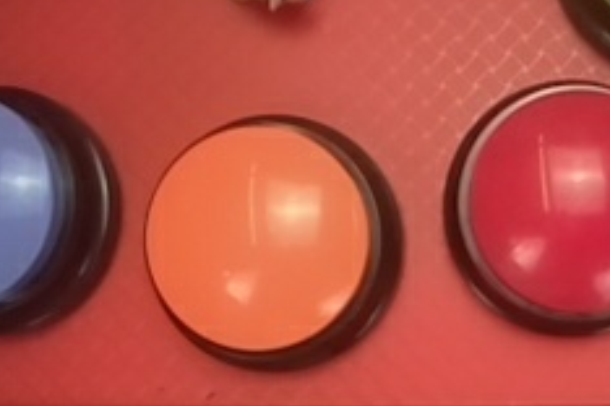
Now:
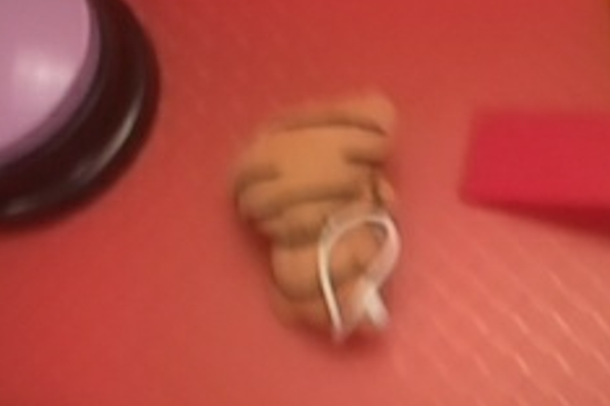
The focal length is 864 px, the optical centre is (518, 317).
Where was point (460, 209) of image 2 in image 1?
out of view
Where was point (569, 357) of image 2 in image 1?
[462, 32]
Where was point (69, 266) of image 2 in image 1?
out of view
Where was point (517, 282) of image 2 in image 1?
out of view
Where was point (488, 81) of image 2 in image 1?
out of view
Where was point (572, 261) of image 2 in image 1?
out of view
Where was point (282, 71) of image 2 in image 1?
out of view
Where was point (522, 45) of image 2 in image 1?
out of view
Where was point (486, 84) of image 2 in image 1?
out of view
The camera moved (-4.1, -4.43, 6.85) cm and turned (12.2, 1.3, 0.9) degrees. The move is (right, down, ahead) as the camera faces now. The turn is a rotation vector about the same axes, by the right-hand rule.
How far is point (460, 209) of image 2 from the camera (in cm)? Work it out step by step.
Same point in image 1: out of view, so can't triangulate
Depth ≈ 24.6 cm
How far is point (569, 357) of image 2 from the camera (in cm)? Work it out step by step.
Same point in image 1: (462, 32)
Lens distortion: small
Without the rotation = (462, 32) rotated by (-12.2, -1.3, -0.9) degrees = (442, 226)
Shift in y = 226 − 357 = -131 px
Pixels from centre = 226 − 317 = -91 px
Depth = (focal length × move down − pixels from centre × move ahead) ÷ shift = (864 × (-4.43) − (-91) × 6.85) ÷ (-131) = (-3827.52 − (-623.35)) ÷ (-131) = -3204.17 ÷ (-131) = 24.5 cm
